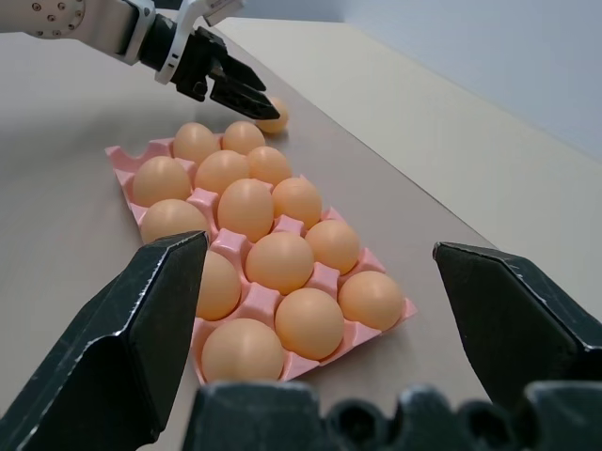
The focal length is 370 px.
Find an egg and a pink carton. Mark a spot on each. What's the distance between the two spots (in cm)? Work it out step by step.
Egg: at (310, 323), depth ≈ 19.9 cm
Pink carton: at (258, 304), depth ≈ 21.1 cm
Difference in the image plane ≈ 3.0 cm
Depth difference = 21.1 − 19.9 = 1.2 cm
Total distance = √(difference in the image plane² + depth difference²) = √(3.0² + 1.2²) = 3.2 cm
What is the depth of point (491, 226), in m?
0.37
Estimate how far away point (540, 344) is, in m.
0.06
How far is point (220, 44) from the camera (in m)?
0.36
